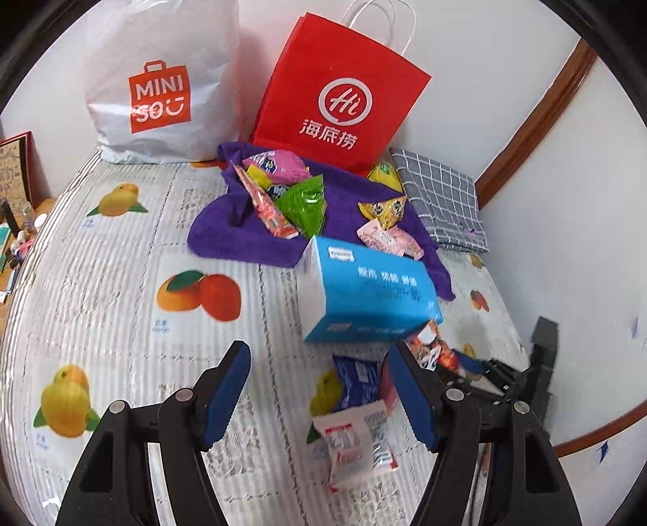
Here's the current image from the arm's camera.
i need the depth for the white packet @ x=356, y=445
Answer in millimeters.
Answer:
165mm
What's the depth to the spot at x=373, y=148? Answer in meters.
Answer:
0.387m
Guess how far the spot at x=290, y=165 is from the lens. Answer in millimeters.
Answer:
295mm
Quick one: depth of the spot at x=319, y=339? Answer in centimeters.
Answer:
23.1cm
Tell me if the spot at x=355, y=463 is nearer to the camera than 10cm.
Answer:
no
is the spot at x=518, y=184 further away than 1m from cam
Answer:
no
